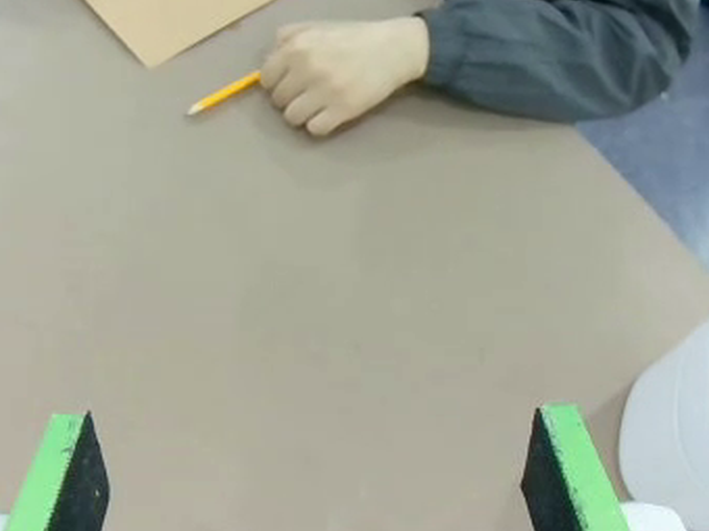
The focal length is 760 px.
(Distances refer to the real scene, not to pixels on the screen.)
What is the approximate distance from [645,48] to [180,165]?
1.322 ft

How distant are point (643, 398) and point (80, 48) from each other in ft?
1.772

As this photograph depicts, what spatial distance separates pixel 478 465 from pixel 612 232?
0.226m

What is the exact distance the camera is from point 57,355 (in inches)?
19.81

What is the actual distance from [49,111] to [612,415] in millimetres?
508

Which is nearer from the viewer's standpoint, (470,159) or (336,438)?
(336,438)

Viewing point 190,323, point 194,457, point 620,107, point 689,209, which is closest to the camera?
point 194,457

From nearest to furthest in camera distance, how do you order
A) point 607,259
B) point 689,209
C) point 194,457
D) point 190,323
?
1. point 194,457
2. point 190,323
3. point 607,259
4. point 689,209

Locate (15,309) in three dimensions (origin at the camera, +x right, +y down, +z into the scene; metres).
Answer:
(-0.246, 0.034, 0.513)

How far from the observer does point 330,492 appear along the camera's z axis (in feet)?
1.592

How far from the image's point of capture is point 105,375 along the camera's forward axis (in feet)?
1.646

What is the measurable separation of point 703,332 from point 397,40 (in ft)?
1.047

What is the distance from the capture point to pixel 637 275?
0.582 metres

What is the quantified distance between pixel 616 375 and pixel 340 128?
293mm

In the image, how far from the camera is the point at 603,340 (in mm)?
554

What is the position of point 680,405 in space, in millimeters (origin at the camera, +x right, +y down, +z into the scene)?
(200, 87, 432)

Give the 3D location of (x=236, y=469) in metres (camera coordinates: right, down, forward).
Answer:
(-0.077, 0.135, 0.484)

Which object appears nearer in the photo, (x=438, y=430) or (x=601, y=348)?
(x=438, y=430)

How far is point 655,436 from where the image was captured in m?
0.459

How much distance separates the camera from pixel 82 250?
1.768ft

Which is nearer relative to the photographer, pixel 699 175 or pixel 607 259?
pixel 607 259

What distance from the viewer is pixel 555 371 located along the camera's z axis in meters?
0.539

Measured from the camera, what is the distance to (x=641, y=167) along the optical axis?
176.5 cm
